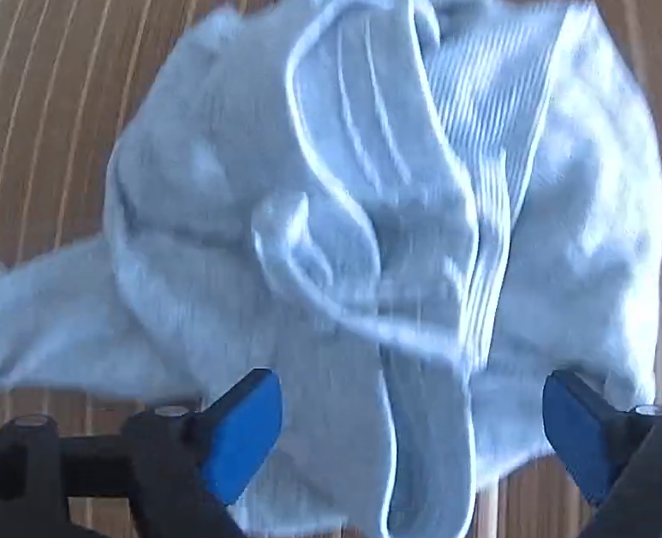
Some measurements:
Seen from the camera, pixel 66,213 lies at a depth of 278 mm.
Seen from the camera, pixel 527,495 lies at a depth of 193 mm.
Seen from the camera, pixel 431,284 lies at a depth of 153 mm.
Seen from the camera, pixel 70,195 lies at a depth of 279 mm.
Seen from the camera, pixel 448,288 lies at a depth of 151 mm.
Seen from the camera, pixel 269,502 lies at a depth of 179 mm.
